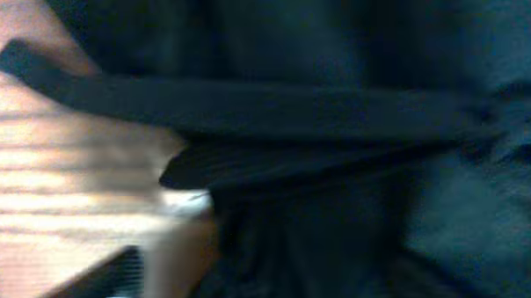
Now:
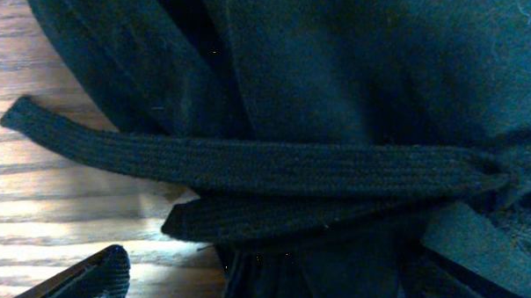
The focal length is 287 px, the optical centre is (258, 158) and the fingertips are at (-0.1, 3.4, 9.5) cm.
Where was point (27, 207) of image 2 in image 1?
[24, 156]
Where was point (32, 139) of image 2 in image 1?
[23, 83]
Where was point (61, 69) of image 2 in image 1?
[46, 8]
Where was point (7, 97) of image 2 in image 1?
out of view
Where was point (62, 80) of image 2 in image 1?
[52, 21]
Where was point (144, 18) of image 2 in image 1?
out of view
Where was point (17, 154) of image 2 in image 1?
[10, 101]
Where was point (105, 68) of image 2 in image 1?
[90, 6]
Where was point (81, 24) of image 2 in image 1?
out of view
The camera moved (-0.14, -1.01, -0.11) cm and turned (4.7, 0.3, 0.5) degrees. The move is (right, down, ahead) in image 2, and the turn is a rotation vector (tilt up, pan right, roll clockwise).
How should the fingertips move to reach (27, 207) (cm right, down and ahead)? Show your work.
Match in image 1: (24, 156)
Lens distortion: small
With the camera's turn undone = (24, 156) rotated by (-4.7, -0.3, -0.5) degrees = (21, 182)
Shift in y = 182 - 207 = -25 px
Pixels from centre = 182 - 158 = 24 px
Depth = (focal length × move down - pixels from centre × move ahead) / shift = (287 × (-1.01) - 24 × (-0.11)) / (-25) = (-289.87 - (-2.64)) / (-25) = -287.23 / (-25) = 11.5 cm
Right of the camera = (x - centre x) × depth / focal length = (27 - 258) × 11.5 / 287 = -9.3 cm
Down from the camera = (y - centre y) × depth / focal length = (207 - 158) × 11.5 / 287 = 2.0 cm
From the fingertips = (right, down, depth) - fingertips = (-9.3, 2.0, 11.5) - (-0.1, 3.4, 9.5) = (-9.2, -1.4, 2.0) cm
Between the fingers? no
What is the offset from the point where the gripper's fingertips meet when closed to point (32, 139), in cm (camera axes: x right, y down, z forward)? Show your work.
Match in image 1: (23, 83)
Lens distortion: small
With the camera's turn undone = (23, 83) rotated by (-4.7, -0.3, -0.5) degrees = (24, 109)
Shift in y = 109 - 139 = -30 px
Pixels from centre = 109 - 158 = -49 px
Depth = (focal length × move down - pixels from centre × move ahead) / shift = (287 × (-1.01) - (-49) × (-0.11)) / (-30) = (-289.87 - 5.39) / (-30) = -295.26 / (-30) = 9.8 cm
Right of the camera ≈ -7.9 cm
Down from the camera ≈ -0.7 cm
From the fingertips = (right, down, depth) - fingertips = (-7.9, -0.7, 9.8) - (-0.1, 3.4, 9.5) = (-7.8, -4.1, 0.3) cm
Between the fingers? no
